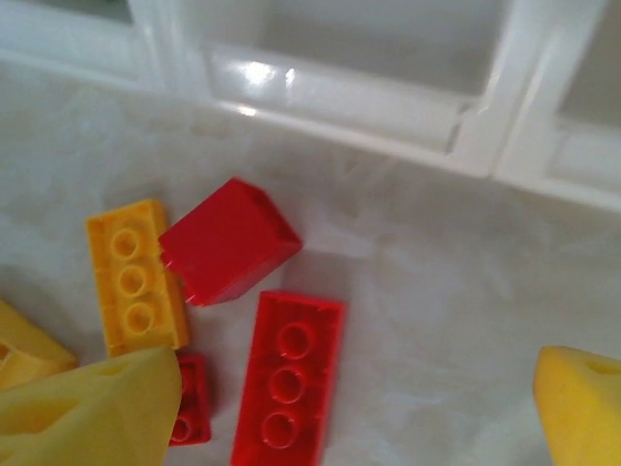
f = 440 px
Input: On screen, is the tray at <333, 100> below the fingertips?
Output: No
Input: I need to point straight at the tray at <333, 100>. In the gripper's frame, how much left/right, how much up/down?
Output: 0.8 cm to the left, 4.0 cm up
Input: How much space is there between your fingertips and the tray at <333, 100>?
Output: Approx. 9.0 cm
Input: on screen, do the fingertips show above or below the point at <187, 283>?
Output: Below
